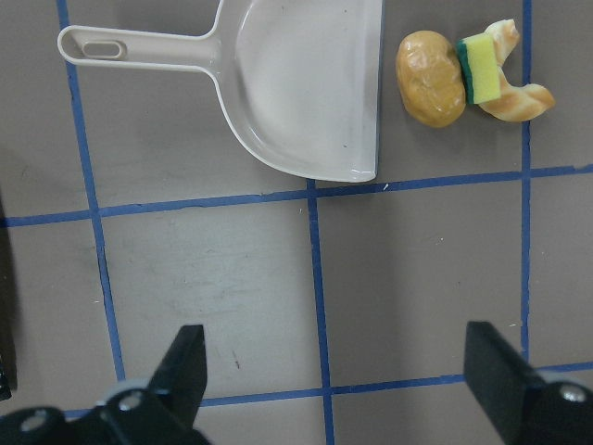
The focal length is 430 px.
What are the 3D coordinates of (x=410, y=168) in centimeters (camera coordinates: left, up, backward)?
(-11.7, 5.8, -47.4)

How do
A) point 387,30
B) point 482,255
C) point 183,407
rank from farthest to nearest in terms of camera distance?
1. point 482,255
2. point 387,30
3. point 183,407

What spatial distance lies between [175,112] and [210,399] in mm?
331

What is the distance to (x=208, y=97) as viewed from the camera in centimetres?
45.5

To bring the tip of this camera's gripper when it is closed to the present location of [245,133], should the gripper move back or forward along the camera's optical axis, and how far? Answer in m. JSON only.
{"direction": "forward", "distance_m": 0.288}

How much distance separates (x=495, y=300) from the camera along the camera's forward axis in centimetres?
50.1

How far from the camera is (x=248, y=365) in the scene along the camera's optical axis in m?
0.507

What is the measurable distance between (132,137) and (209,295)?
19.1 centimetres

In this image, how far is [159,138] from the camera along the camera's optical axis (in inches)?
18.13

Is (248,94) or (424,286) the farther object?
(424,286)

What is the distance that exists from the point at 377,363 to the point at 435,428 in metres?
0.113

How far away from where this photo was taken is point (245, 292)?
491 mm

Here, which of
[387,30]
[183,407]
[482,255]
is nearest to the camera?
[183,407]

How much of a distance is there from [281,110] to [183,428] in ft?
1.336

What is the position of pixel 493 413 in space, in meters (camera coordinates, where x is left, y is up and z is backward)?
(-0.054, -0.055, -0.123)

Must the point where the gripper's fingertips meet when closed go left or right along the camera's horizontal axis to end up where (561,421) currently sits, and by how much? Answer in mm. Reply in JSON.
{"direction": "right", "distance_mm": 38}

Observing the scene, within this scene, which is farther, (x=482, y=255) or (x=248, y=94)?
(x=482, y=255)

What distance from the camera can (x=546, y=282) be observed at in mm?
499

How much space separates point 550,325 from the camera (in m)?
0.509

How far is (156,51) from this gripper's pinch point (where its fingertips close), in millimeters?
324

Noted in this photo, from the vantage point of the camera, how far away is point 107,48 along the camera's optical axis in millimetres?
378

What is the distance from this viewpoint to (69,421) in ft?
0.318

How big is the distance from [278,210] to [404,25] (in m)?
0.235

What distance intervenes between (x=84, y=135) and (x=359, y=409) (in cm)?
44.0

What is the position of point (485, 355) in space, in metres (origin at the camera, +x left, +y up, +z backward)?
(-0.053, -0.039, -0.127)

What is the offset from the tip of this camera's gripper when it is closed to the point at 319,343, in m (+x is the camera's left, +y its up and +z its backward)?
(-0.006, -0.103, -0.345)

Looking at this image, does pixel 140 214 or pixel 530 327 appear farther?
pixel 530 327
